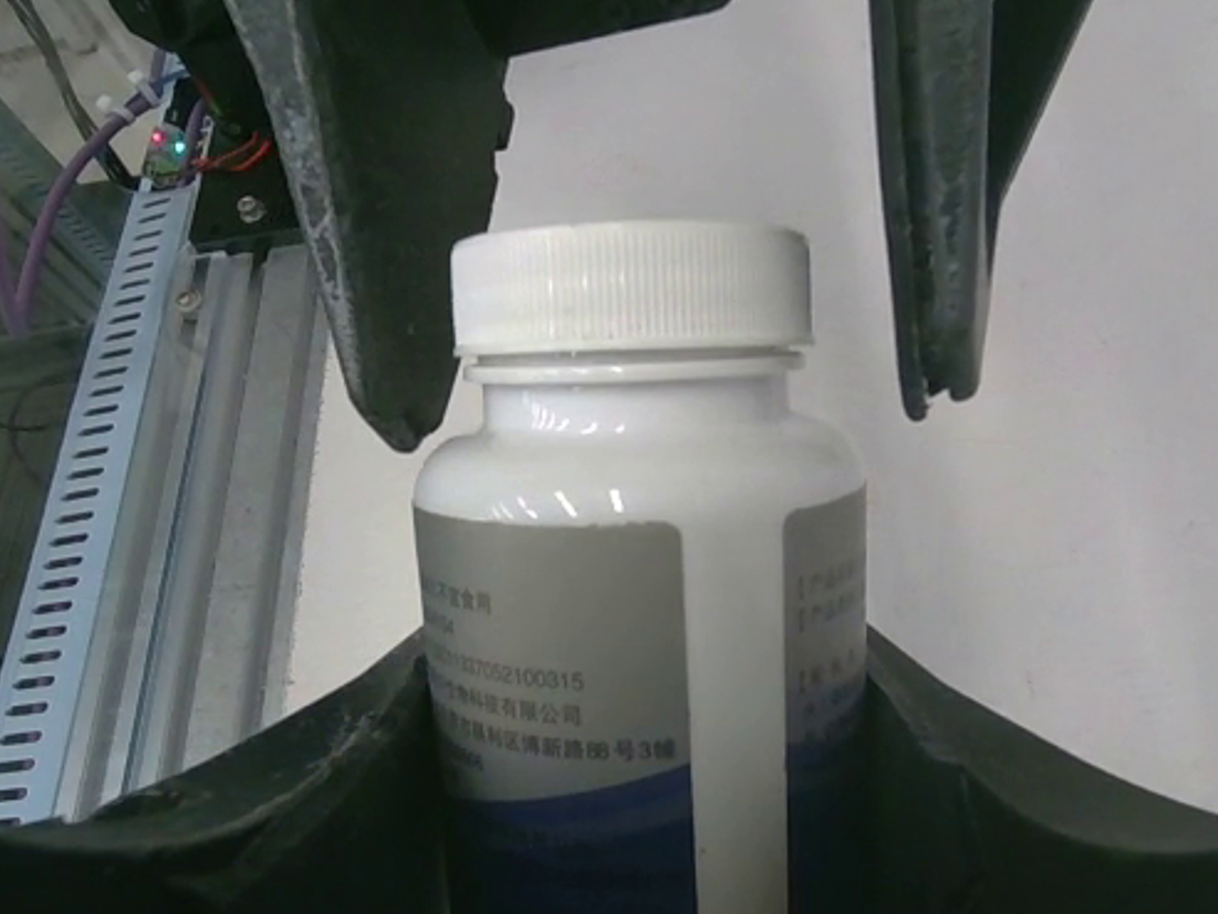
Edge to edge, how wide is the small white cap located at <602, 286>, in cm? Close to 1.1 centimeters.
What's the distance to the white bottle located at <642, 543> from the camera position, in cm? That's 9.1 centimeters.
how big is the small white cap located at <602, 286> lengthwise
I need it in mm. My estimate is 36 millimeters.
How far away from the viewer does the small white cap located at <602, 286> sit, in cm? Looks like 9.0 centimeters.
